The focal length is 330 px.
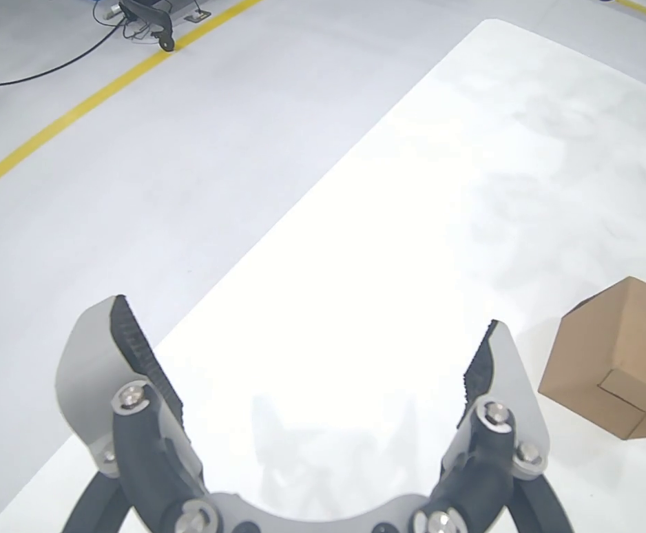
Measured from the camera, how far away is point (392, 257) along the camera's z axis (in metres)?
0.332

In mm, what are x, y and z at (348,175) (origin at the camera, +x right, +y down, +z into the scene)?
(28, -102, 387)

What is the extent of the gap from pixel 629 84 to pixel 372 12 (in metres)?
1.789

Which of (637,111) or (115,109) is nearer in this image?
(637,111)

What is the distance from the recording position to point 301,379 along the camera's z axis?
266 millimetres

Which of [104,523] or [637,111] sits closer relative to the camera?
[104,523]

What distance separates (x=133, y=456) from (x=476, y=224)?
366 mm

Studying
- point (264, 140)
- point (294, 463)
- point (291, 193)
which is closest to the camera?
point (294, 463)

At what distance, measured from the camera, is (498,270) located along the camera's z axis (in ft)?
1.074

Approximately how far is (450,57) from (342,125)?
927 millimetres

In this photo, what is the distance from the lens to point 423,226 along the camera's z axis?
0.352 meters

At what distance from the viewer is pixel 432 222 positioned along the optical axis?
356 millimetres

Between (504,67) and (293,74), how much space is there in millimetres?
1303

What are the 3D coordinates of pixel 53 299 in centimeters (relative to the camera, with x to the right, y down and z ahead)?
(-86.2, 10.0, 100.8)

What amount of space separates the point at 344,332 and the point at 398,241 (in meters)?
0.115

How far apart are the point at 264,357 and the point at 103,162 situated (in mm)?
1424

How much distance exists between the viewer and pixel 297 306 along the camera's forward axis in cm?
30.2

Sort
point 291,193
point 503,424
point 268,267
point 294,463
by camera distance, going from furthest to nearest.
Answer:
point 291,193
point 268,267
point 294,463
point 503,424

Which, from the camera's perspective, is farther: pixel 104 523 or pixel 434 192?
pixel 434 192

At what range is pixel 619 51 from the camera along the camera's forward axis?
1.733m

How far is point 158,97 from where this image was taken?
5.041 ft

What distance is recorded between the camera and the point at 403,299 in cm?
30.8

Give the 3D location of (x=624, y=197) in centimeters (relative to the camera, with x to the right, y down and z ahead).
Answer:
(35.6, -8.2, 38.2)
